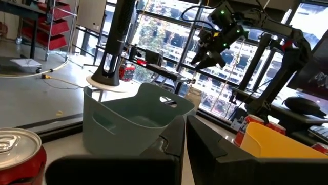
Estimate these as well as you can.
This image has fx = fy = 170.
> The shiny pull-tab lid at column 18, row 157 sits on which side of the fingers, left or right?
Left
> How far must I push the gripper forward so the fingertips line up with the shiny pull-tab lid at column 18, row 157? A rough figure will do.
Approximately 1 centimetre
